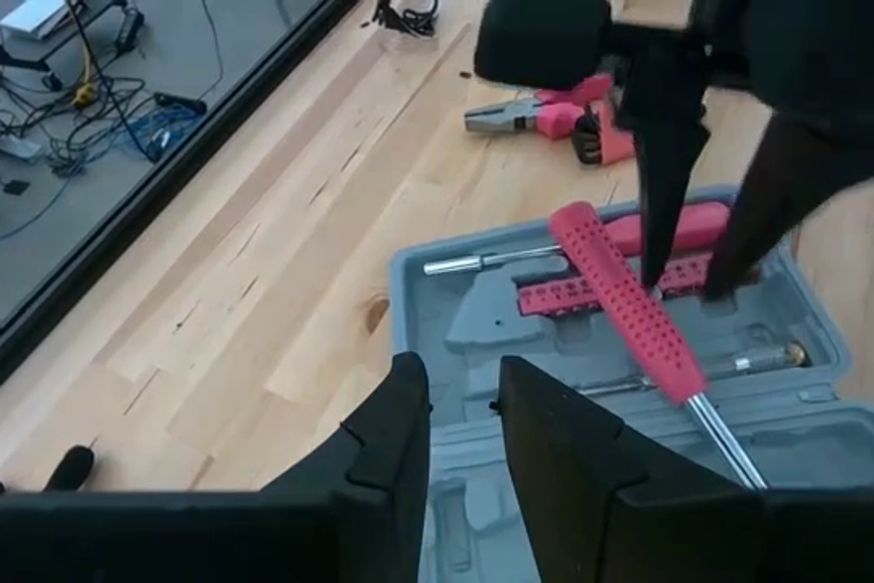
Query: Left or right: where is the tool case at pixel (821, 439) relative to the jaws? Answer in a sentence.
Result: The lateral correction needed for the tool case at pixel (821, 439) is to the right.
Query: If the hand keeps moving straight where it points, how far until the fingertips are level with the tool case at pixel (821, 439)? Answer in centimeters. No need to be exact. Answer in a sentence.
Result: The along-axis distance from the fingertips to the tool case at pixel (821, 439) works out to 10 centimeters.
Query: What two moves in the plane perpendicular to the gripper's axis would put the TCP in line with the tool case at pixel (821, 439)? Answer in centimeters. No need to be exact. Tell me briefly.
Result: Shift 17 centimeters to the right and 8 centimeters down.
